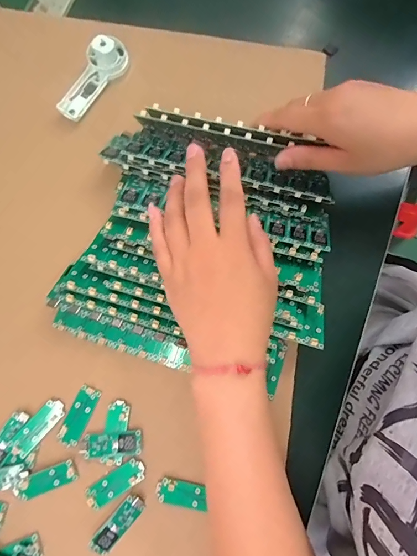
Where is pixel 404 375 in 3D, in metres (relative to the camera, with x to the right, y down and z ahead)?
(0.132, 0.066, 0.242)

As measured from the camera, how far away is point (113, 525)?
0.291 meters

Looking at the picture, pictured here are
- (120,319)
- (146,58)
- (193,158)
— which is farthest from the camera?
(146,58)

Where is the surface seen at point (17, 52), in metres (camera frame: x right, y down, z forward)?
(-0.203, -0.239, 0.381)

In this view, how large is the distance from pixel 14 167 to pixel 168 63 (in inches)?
8.27

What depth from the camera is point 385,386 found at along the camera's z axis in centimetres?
30.0

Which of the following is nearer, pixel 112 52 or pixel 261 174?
pixel 261 174

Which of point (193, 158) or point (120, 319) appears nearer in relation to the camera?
point (193, 158)

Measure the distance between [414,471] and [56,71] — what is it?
47.0cm

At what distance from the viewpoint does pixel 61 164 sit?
16.01 inches

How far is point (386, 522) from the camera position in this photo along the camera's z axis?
0.201 meters

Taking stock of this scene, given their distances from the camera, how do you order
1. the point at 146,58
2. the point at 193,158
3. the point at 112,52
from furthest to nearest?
the point at 146,58
the point at 112,52
the point at 193,158

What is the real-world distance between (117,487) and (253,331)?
185mm

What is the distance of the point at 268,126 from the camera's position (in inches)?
12.04

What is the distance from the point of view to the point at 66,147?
405 millimetres

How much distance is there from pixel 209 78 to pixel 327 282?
276 mm

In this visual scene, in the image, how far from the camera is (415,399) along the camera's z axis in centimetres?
22.4

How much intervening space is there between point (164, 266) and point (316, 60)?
0.982 feet

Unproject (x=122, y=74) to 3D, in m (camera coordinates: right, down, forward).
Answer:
(-0.088, -0.209, 0.369)

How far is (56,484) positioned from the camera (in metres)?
0.298

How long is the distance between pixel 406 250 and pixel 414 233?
0.169 m

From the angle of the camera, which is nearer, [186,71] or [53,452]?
[53,452]

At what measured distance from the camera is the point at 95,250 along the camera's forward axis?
31.4 centimetres
